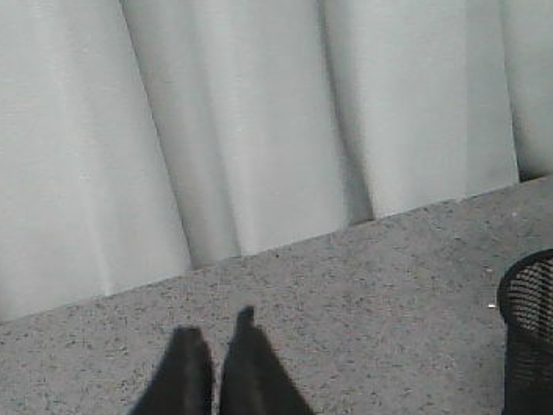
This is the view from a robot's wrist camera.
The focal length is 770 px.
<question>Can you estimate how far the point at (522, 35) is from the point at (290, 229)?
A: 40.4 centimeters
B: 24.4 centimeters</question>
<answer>B</answer>
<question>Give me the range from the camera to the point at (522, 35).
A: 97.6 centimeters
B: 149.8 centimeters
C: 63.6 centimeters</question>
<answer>C</answer>
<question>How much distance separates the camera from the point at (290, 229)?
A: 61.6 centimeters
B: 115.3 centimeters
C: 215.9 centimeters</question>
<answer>A</answer>
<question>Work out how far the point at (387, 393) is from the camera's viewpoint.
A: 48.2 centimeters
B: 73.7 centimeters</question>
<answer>A</answer>
